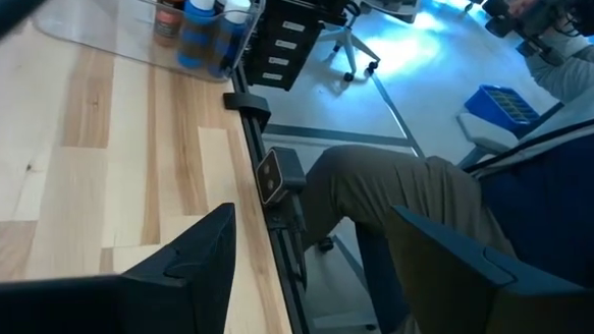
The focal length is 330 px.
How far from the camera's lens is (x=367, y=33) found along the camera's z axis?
2902 mm

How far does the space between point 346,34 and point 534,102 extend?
2374mm

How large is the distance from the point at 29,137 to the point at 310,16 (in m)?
0.523

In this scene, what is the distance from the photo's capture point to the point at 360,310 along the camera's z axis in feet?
3.998

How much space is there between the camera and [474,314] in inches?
2.53

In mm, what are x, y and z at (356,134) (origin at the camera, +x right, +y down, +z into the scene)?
(341, -186, 1915)

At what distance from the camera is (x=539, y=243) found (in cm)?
60.9

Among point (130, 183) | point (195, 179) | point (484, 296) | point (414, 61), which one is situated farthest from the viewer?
point (414, 61)

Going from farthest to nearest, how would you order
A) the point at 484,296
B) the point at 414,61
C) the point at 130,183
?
1. the point at 414,61
2. the point at 130,183
3. the point at 484,296

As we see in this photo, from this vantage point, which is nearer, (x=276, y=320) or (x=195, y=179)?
(x=276, y=320)

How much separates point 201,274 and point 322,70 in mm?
2256

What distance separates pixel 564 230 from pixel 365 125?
148.0 cm

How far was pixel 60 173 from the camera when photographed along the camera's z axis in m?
0.274

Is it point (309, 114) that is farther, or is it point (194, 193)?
point (309, 114)

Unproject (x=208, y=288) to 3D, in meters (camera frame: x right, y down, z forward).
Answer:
(-0.017, 0.023, 0.062)

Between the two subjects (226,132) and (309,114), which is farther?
(309,114)

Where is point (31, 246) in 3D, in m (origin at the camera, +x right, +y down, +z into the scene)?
(-0.193, 0.058, 0.234)

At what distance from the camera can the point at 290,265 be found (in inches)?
12.16

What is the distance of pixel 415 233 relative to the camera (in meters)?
0.087

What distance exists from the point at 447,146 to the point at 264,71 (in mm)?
1876

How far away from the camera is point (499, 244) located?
2.083 ft

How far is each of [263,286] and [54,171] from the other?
203 mm

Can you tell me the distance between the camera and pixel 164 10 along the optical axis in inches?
13.39
